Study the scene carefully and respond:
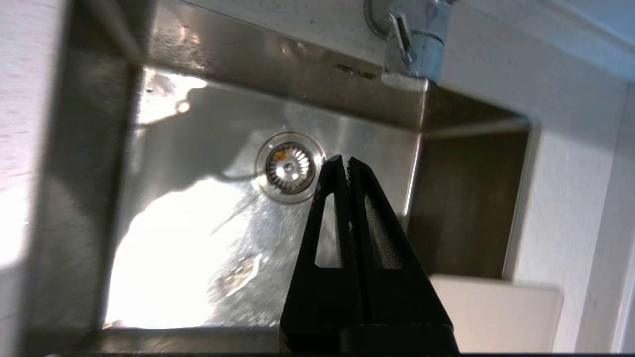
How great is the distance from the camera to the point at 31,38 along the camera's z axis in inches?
9.43

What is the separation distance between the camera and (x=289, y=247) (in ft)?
1.653

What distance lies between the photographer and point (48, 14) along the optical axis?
0.801 feet

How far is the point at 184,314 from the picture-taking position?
1.355 feet

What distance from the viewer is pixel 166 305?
1.341 feet

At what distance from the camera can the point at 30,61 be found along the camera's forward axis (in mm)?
240

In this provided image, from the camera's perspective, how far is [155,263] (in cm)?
41.7
